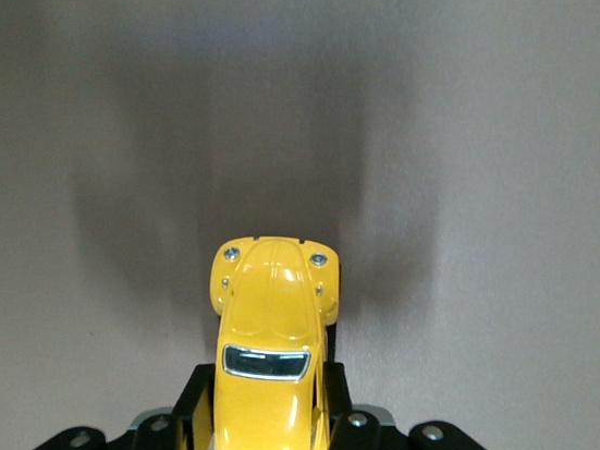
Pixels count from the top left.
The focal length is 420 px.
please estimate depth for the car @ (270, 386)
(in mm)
129
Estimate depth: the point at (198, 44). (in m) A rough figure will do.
0.15
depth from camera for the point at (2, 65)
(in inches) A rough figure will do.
6
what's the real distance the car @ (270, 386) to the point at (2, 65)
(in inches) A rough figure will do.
6
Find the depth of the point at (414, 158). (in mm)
154
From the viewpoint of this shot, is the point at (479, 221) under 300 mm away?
Yep
